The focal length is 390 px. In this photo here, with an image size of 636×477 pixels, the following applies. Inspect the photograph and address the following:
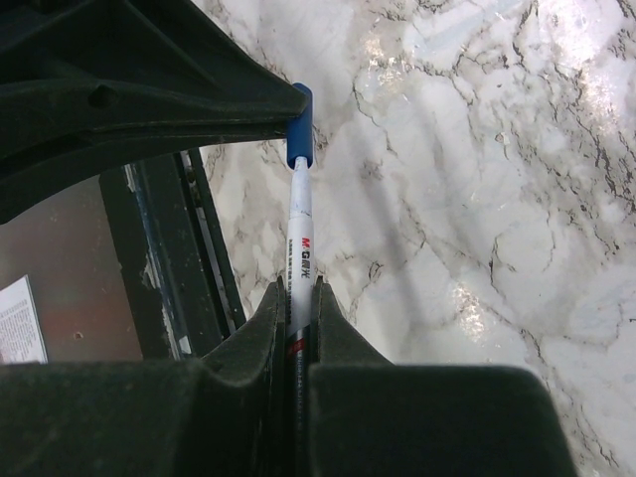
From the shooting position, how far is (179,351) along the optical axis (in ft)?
1.191

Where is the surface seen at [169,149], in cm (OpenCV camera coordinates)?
(-6.0, -3.6, 15.4)

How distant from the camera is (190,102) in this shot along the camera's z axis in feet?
0.459

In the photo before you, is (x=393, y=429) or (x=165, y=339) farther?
(x=165, y=339)

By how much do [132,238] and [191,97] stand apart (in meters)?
0.288

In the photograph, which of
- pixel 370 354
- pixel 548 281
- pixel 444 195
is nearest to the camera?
pixel 370 354

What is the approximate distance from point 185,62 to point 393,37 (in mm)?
131

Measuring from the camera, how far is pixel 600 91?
0.172 metres

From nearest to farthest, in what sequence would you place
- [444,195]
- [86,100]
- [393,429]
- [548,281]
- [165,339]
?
[393,429]
[86,100]
[548,281]
[444,195]
[165,339]

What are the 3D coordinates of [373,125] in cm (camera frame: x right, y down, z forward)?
(3.2, -6.9, 23.5)

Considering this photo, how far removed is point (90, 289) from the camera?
448mm

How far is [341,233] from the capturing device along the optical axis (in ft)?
0.836

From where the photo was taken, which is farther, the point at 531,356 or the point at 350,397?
the point at 531,356

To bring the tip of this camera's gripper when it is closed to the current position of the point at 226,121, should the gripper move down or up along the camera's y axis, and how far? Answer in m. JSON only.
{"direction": "up", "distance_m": 0.067}

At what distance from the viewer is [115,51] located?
0.140 m

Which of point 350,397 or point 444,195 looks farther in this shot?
point 444,195

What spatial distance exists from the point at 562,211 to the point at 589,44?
75 mm

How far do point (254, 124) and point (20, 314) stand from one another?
1.958ft

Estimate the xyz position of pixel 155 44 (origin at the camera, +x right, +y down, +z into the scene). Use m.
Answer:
(-0.061, -0.073, 0.143)

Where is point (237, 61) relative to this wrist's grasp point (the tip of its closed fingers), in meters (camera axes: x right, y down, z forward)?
(-0.029, -0.095, 0.015)

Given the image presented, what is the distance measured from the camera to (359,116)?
24.0cm

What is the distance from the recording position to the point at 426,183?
0.220 meters

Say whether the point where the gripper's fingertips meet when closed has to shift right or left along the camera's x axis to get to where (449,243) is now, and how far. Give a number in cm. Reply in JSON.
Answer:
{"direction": "right", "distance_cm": 7.7}

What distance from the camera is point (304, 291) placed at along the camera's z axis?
12.7cm

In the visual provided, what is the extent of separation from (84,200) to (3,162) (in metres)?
0.363

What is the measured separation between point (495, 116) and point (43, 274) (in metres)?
0.572

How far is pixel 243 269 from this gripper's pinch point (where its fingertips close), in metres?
0.168
